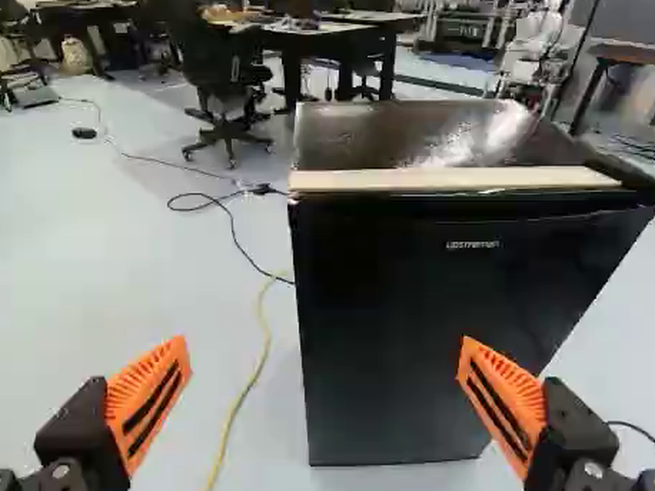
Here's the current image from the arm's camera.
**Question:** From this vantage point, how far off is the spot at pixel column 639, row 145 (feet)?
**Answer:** 9.3 feet

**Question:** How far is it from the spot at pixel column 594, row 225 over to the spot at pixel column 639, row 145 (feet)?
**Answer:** 11.0 feet

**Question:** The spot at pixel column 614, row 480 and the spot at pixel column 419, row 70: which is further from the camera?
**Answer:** the spot at pixel column 419, row 70

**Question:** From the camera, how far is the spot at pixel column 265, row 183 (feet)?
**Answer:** 7.2 feet

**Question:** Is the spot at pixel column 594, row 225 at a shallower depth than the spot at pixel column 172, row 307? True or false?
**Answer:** true

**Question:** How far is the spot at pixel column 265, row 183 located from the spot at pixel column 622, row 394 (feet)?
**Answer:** 6.5 feet

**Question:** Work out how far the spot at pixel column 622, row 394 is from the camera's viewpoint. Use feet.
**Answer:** 3.5 feet

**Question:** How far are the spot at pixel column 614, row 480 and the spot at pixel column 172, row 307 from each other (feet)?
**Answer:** 4.7 feet

